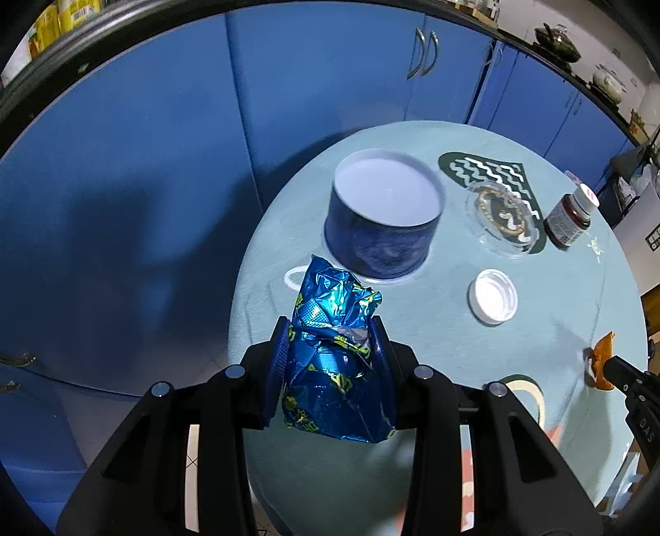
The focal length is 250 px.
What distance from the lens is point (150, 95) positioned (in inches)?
4.53

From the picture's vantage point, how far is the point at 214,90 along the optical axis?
0.156m

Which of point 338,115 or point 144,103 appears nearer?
point 144,103

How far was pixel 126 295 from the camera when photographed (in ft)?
0.658

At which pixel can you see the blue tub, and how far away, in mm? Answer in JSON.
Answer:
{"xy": [384, 219], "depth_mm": 131}

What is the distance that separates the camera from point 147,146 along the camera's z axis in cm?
14.1

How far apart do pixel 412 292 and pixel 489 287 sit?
0.061 meters

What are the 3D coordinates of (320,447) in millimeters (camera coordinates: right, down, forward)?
(-5, 102, 115)

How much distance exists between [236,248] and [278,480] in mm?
278

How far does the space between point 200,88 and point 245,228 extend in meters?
0.188

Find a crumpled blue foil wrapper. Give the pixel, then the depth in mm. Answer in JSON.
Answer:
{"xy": [334, 371], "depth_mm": 91}

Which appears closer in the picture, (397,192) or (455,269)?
(397,192)

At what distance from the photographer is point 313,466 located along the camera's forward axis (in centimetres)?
10.8

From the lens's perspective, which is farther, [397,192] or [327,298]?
[397,192]

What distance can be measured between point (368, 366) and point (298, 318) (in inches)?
1.48

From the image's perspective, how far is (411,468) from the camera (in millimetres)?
107

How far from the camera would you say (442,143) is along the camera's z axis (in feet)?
0.859

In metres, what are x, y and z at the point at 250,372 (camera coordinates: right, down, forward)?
(-0.026, 0.036, 0.076)

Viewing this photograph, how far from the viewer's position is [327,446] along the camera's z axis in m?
0.115
